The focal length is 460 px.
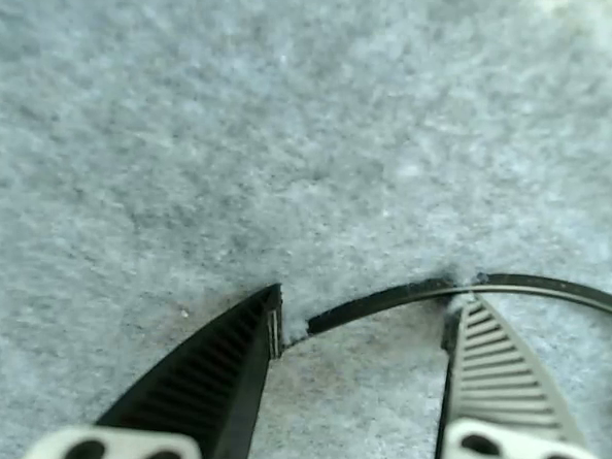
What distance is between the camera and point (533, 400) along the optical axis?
3.33 inches

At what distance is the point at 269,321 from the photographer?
11.5 cm

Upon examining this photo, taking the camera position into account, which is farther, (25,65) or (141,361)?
(141,361)

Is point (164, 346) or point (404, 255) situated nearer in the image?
point (404, 255)

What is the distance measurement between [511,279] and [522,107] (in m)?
0.04

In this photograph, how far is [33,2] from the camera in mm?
76

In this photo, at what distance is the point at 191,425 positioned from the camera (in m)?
0.08

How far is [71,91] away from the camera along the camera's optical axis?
8.6 centimetres

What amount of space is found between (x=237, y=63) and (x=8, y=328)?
0.339 ft

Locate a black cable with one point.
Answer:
[387,297]

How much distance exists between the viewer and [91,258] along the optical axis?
11.2 cm

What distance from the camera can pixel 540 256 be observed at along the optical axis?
11.0cm

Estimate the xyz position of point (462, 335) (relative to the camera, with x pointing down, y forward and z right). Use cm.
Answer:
(2.4, 10.3, 3.5)

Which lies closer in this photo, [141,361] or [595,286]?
[595,286]

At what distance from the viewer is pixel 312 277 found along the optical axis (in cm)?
11.5

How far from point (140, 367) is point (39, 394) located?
4.0 cm

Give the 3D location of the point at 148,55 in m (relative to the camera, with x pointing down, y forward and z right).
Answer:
(-0.030, 0.081, -0.027)
